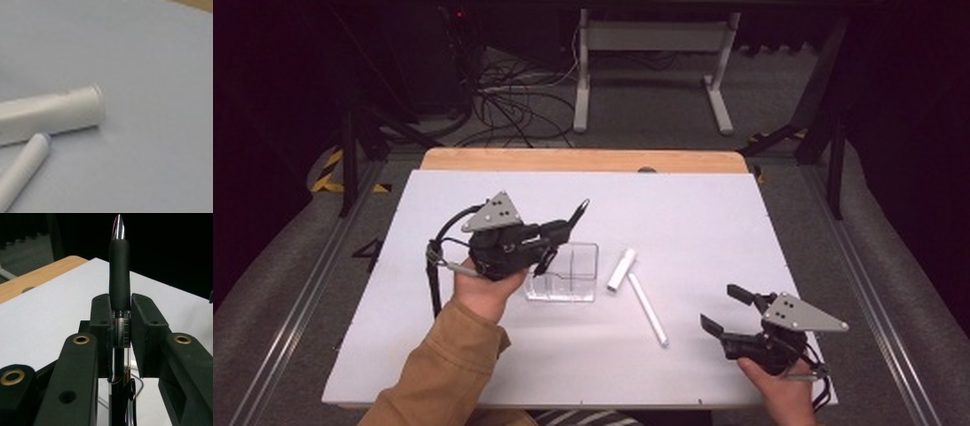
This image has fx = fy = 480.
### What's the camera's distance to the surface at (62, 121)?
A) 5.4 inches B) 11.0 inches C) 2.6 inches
B)

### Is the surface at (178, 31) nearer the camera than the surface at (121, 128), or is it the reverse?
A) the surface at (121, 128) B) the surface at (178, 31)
A)

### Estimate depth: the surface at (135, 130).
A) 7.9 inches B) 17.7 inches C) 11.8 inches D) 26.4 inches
C)

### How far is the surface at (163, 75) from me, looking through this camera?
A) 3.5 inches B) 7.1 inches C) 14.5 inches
C)

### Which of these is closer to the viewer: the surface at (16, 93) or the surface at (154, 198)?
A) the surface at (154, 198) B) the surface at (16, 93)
A)

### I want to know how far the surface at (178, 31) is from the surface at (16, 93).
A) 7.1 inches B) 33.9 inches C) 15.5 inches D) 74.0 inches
A)

